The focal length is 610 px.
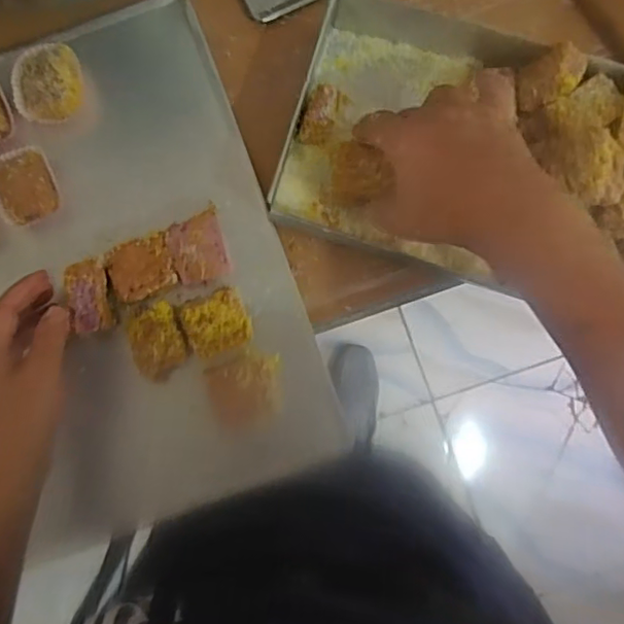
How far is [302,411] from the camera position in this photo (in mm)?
432

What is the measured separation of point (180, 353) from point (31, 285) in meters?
0.108

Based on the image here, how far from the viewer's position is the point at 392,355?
1.280 meters

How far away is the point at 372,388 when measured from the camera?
1215mm

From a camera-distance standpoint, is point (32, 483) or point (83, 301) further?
point (83, 301)

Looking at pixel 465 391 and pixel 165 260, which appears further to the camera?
pixel 465 391

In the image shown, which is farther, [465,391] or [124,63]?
[465,391]

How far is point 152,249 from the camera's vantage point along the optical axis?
1.333ft

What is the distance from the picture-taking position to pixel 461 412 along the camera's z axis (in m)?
1.286

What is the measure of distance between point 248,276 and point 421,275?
0.122 m

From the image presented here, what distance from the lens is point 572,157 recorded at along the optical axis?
39.2 cm

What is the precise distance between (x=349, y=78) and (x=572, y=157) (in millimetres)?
161

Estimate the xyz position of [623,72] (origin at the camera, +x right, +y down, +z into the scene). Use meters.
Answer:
(0.203, -0.158, 0.414)

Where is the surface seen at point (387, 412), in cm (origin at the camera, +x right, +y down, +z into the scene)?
(15.2, 20.5, 129.7)

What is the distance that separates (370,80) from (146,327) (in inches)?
9.48

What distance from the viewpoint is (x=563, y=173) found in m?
0.397

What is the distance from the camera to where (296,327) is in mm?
432

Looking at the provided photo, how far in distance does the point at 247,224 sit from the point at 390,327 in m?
0.868

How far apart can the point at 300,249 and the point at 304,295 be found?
3.3 cm

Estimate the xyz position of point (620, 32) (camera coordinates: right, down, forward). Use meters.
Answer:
(0.217, -0.199, 0.445)

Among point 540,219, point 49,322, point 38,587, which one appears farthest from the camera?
point 38,587

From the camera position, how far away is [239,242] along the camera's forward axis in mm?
430

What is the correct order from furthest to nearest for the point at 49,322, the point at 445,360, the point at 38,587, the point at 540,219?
the point at 445,360
the point at 38,587
the point at 49,322
the point at 540,219
